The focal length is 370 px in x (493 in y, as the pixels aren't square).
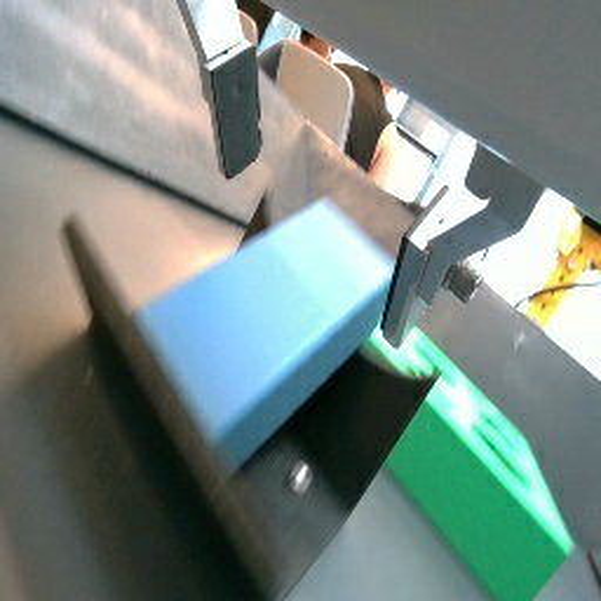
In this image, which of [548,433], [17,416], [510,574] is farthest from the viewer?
[548,433]

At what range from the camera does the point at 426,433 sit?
24.5cm

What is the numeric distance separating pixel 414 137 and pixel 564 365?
237.3 centimetres

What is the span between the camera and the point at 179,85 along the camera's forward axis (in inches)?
15.77

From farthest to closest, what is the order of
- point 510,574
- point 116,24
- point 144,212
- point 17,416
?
point 116,24 > point 144,212 > point 510,574 > point 17,416

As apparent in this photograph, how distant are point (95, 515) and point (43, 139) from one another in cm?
24.4

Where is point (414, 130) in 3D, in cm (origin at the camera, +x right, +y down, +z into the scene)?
(88.8, -93.9, 268.4)

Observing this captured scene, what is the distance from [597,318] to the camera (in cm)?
182.9

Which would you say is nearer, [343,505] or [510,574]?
[343,505]

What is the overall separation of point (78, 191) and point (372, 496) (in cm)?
24.2

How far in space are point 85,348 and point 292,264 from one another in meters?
0.09

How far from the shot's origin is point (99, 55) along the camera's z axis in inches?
12.36

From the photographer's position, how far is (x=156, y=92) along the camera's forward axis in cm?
36.7

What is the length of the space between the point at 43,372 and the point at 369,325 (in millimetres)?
132

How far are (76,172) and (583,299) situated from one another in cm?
229.6

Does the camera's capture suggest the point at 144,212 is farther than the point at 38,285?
Yes

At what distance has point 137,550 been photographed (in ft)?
0.35

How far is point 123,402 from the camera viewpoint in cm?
14.3

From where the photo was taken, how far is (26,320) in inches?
5.59

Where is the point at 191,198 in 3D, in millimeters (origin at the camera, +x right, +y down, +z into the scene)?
(-112, -84, 400)

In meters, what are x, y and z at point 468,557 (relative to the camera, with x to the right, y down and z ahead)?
(0.111, 0.123, 0.231)

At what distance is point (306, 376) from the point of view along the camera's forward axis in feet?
0.46

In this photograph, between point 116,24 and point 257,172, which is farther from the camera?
point 257,172
